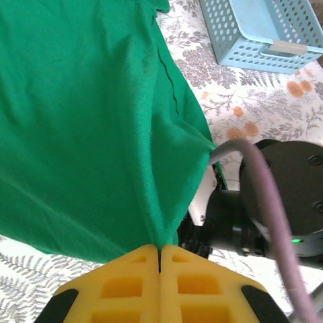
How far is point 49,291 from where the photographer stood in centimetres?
27.3

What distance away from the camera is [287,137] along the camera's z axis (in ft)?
1.607

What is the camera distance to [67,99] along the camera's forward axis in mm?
322

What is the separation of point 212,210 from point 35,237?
0.176m

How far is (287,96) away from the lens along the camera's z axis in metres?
0.534

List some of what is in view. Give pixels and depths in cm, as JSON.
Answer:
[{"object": "cloth", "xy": [58, 114], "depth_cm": 30.7}]

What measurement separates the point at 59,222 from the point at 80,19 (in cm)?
31.7

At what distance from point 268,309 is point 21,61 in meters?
0.383

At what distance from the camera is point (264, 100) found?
506 millimetres

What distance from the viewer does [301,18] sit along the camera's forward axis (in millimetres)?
549

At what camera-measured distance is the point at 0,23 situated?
1.140 ft

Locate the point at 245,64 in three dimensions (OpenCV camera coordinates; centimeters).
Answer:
(16.1, -18.5, 50.6)

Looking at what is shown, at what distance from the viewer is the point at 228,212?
228mm

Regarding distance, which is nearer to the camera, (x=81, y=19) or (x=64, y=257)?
(x=64, y=257)

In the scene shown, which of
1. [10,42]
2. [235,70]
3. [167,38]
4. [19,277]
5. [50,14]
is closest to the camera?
[19,277]

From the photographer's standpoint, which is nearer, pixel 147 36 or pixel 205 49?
pixel 147 36

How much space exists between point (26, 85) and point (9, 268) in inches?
8.41

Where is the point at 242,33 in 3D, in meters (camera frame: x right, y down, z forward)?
(0.130, -0.206, 0.423)
